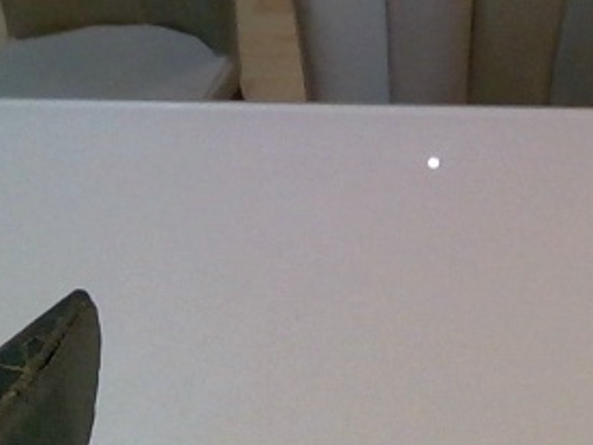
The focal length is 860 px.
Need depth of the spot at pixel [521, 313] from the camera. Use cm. around 58.5 centimeters
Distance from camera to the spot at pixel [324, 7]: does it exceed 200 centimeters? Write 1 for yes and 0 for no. 0
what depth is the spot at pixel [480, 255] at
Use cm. around 63.3 centimeters
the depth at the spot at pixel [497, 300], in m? around 0.596 meters
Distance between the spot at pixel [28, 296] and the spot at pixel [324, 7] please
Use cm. around 48.9 centimeters
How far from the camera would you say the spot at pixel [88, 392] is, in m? around 0.102 meters
